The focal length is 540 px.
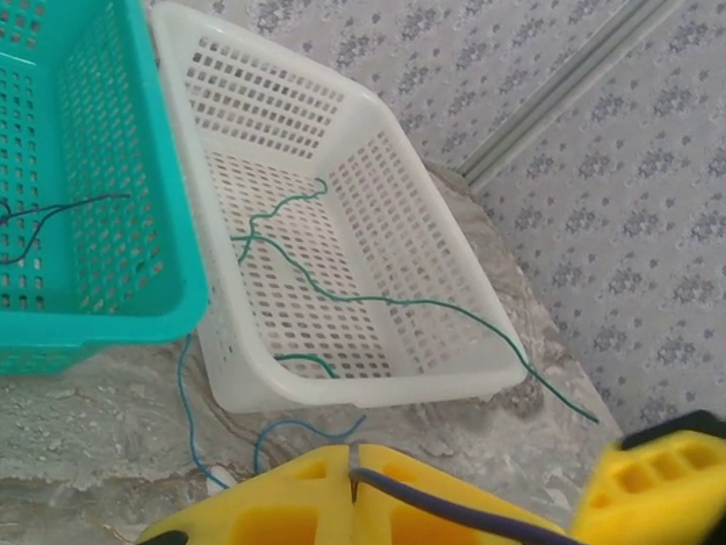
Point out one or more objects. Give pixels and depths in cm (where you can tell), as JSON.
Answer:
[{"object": "purple cable", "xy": [475, 515]}, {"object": "white basket", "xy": [379, 393], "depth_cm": 29.7}, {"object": "green cable", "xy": [374, 298]}, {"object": "teal basket", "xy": [40, 325], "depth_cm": 20.0}]

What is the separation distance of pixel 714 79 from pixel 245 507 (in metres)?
0.859

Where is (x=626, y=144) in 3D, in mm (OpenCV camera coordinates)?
(386, -188, 794)

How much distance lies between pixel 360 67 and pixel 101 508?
56.9 centimetres

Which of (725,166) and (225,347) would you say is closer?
(225,347)

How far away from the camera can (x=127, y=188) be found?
31.3 centimetres

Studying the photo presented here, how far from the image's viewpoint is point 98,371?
31.2 cm

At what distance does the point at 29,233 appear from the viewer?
33.2 centimetres

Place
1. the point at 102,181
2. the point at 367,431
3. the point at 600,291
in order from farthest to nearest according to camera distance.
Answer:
the point at 600,291
the point at 367,431
the point at 102,181

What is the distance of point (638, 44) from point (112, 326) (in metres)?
0.841

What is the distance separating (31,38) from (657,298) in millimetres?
786

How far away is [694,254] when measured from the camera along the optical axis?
0.725m

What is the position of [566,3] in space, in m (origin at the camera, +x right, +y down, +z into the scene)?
(0.272, -0.361, 0.722)

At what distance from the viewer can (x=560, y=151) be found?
863 millimetres

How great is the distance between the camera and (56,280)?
324 millimetres

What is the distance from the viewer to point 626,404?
770 millimetres

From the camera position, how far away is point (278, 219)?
19.74 inches

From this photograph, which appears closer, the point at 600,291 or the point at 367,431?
the point at 367,431
